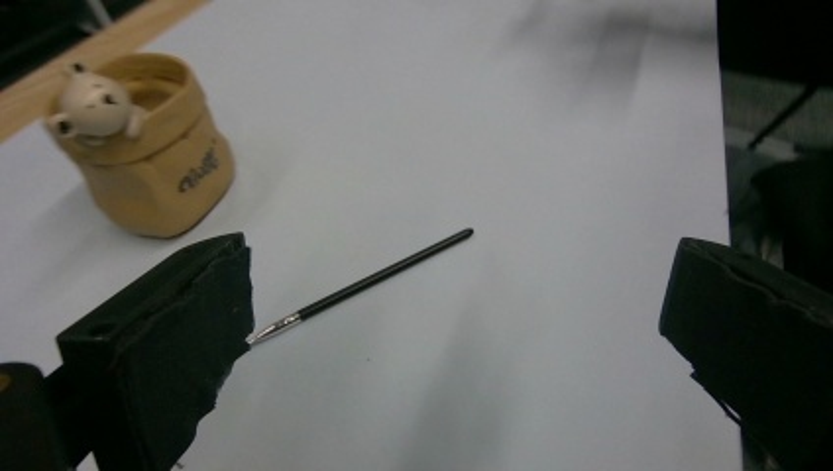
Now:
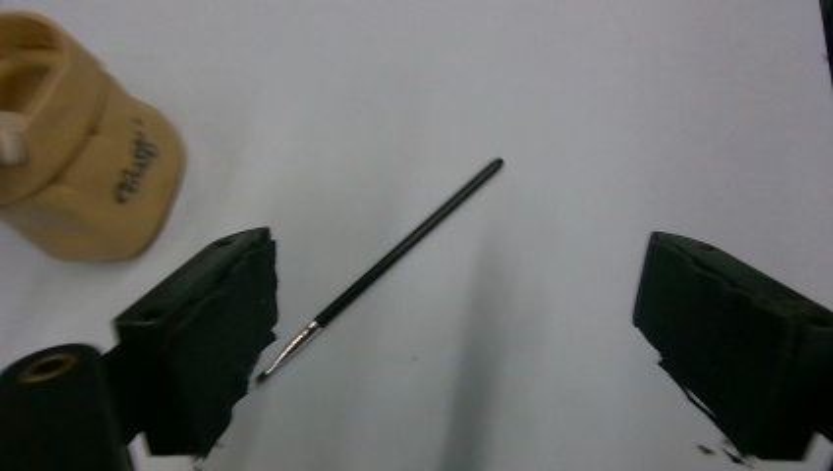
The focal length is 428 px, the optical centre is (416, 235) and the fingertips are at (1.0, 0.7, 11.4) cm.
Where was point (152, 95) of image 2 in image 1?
[224, 134]
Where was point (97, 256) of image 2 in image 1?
[144, 228]
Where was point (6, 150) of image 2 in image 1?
[131, 127]
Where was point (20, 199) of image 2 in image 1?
[120, 164]
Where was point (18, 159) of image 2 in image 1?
[135, 136]
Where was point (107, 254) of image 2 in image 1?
[152, 229]
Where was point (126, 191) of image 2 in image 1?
[187, 184]
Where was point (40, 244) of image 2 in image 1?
[102, 206]
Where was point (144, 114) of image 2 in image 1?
[219, 138]
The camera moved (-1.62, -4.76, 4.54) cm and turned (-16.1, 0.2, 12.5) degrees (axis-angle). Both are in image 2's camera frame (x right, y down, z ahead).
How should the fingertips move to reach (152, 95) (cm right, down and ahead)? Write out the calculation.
Same point in image 1: (224, 134)
Lens distortion: small
Without the rotation = (224, 134) rotated by (16.1, -0.2, -12.5) degrees = (170, 46)
Disparity in y = 46 - 95 = -49 px
Pixels from centre = 46 - 235 = -189 px
Depth = (focal length · move down - pixels from centre · move ahead) / disparity = (428 · (-4.76) - (-189) · 4.54) / (-49) = (-2037.28 - (-858.06)) / (-49) = -1179.22 / (-49) = 24.1 cm
Right of the camera ≈ -15.1 cm
Down from the camera ≈ -8.0 cm
Offset = (right, down, depth) - fingertips = (-15.1, -8.0, 24.1) - (1.0, 0.7, 11.4) = (-16.1, -8.7, 12.7) cm
Between the fingers? no
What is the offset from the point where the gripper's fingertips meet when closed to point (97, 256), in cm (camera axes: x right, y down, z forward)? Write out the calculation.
Same point in image 1: (144, 228)
Lens distortion: small
Without the rotation = (144, 228) rotated by (16.1, -0.2, -12.5) degrees = (127, 167)
Disparity in y = 167 - 256 = -89 px
Pixels from centre = 167 - 235 = -68 px
Depth = (focal length · move down - pixels from centre · move ahead) / disparity = (428 · (-4.76) - (-68) · 4.54) / (-89) = (-2037.28 - (-308.72)) / (-89) = -1728.56 / (-89) = 19.4 cm
Right of the camera = (x - centre x) · depth / focal length = (97 - 416) · 19.4 / 428 = -14.5 cm
Down from the camera = (y - centre y) · depth / focal length = (256 - 235) · 19.4 / 428 = 1.0 cm
Offset = (right, down, depth) - fingertips = (-14.5, 1.0, 19.4) - (1.0, 0.7, 11.4) = (-15.5, 0.3, 8.0) cm
Between the fingers? no
